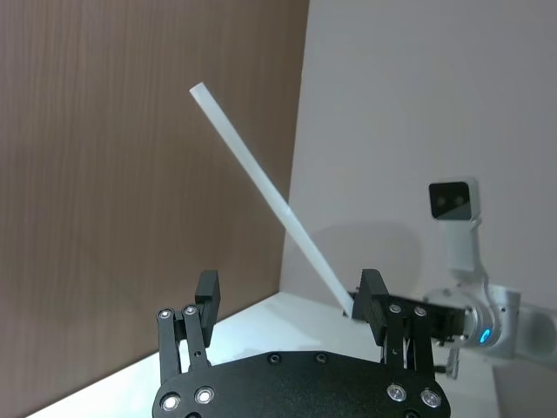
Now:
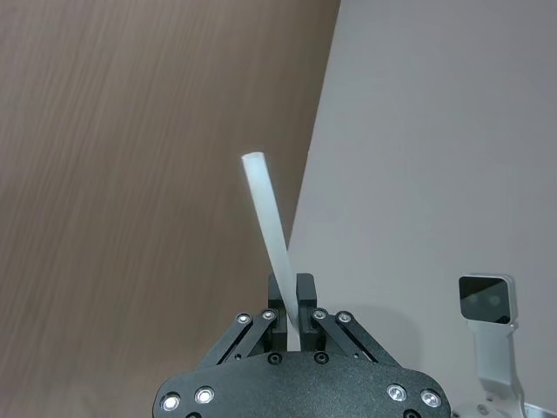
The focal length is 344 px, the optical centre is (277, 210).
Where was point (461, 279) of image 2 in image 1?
[431, 185]
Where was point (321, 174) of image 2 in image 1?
[316, 98]
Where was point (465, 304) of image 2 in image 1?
[435, 206]
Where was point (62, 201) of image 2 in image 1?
[67, 156]
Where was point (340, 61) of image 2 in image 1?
out of view
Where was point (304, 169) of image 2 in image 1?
[298, 95]
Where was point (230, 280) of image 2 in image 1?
[237, 211]
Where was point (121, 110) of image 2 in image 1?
[102, 61]
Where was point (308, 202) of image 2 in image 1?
[306, 128]
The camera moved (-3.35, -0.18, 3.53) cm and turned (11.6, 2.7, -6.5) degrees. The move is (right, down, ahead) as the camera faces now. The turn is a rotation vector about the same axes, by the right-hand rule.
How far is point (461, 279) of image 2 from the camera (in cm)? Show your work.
In image 1: (431, 185)
Lens distortion: small
Corrected for the turn = (431, 185) rotated by (-11.6, -2.7, 6.5) degrees = (411, 271)
Disparity in x = 411 - 461 = -50 px
Pixels from centre = 411 - 277 = 134 px
Depth = (focal length * move right - pixels from centre * move ahead) / disparity = (344 * (-3.35) - 134 * 3.53) / (-50) = (-1152.4 - 473.02) / (-50) = -1625.42 / (-50) = 32.5 cm
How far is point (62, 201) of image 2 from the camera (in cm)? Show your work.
In image 1: (67, 156)
Lens distortion: small
Corrected for the turn = (67, 156) rotated by (-11.6, -2.7, 6.5) degrees = (52, 201)
Disparity in x = 52 - 62 = -10 px
Pixels from centre = 52 - 277 = -225 px
Depth = (focal length * move right - pixels from centre * move ahead) / disparity = (344 * (-3.35) - (-225) * 3.53) / (-10) = (-1152.4 - (-794.25)) / (-10) = -358.15 / (-10) = 35.8 cm
